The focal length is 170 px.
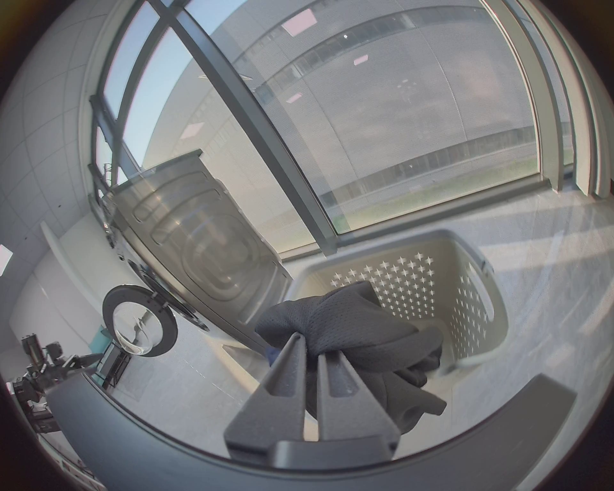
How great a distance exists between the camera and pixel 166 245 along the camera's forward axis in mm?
382

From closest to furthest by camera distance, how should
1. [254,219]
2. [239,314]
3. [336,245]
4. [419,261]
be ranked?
[419,261], [239,314], [336,245], [254,219]

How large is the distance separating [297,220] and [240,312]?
0.712m

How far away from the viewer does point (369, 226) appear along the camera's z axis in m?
0.961

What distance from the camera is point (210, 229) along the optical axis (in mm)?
516

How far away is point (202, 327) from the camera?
659 millimetres

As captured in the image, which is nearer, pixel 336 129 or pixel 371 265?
pixel 371 265

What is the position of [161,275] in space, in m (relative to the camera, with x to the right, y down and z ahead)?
(-0.397, 0.083, 0.355)

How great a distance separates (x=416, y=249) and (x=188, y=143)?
1.421 m

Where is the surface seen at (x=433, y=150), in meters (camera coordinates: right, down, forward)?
(0.619, -0.465, 0.620)

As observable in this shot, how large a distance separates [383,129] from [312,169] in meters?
0.420

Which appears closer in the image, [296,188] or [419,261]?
[419,261]

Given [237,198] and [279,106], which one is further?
[237,198]

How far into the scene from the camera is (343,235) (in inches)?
41.27

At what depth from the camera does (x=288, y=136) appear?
776 millimetres

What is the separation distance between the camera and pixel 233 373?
659 mm

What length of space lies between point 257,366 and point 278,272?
0.457 m

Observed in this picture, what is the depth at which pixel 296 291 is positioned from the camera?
15.13 inches

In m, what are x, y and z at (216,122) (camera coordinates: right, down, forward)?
(-0.542, -0.730, 0.770)

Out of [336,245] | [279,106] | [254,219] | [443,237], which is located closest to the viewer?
[443,237]

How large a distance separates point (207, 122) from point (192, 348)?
1590 millimetres

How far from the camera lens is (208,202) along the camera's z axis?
526 millimetres

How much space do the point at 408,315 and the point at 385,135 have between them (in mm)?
775
